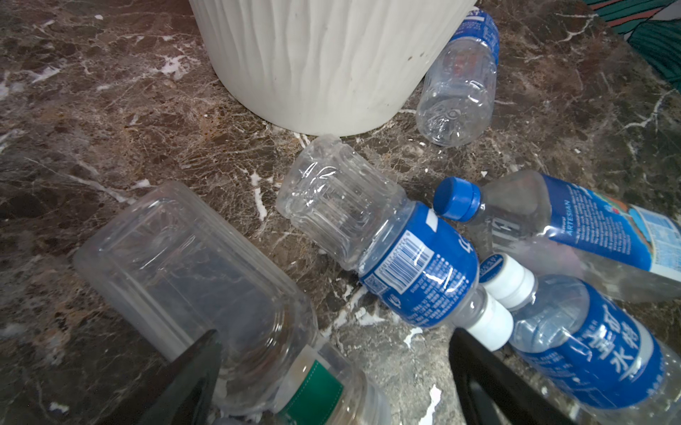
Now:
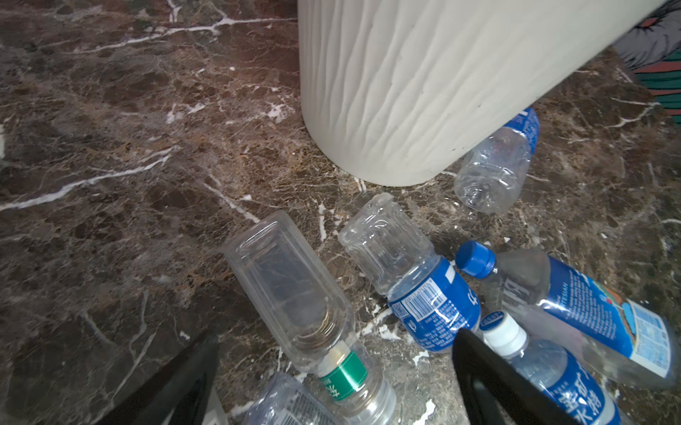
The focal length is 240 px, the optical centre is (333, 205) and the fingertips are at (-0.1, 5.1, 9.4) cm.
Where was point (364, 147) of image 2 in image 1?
[292, 79]
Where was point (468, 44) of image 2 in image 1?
out of view
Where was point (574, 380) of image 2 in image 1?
[603, 315]
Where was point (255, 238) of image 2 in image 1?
[126, 230]
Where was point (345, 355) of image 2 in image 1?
[308, 369]
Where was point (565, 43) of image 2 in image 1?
out of view
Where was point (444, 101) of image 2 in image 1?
out of view
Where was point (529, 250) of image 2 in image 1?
[517, 174]
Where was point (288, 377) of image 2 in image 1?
[236, 421]
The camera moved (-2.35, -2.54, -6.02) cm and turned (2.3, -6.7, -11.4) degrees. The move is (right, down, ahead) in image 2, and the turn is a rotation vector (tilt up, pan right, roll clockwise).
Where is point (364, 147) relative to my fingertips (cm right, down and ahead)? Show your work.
Match in image 1: (292, 79)
Lens distortion: small
With the camera's turn undone = (292, 79) rotated by (-2.3, 6.7, 11.4) degrees = (345, 89)
Shift in y = 89 - 147 = -58 px
Pixels from centre = 89 - 205 = -116 px
Depth = (focal length * move down - pixels from centre * move ahead) / shift = (240 * (-2.54) - (-116) * (-6.02)) / (-58) = (-609.6 - 698.32) / (-58) = -1307.92 / (-58) = 22.6 cm
Right of the camera ~ 2.9 cm
Down from the camera ~ -5.0 cm
From the fingertips = (right, down, depth) - fingertips = (2.9, -5.0, 22.6) - (-0.1, 5.1, 9.4) = (3.0, -10.1, 13.2) cm
Would the fingertips close on that exact spot? no
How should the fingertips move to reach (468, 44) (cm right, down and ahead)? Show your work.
Match in image 1: out of view, so can't triangulate
Depth by eye ~ 12.6 cm
Right of the camera ~ 7.1 cm
Down from the camera ~ -7.9 cm
From the fingertips = (right, down, depth) - fingertips = (7.1, -7.9, 12.6) - (-0.1, 5.1, 9.4) = (7.2, -13.0, 3.2) cm
Would the fingertips close on that exact spot? no
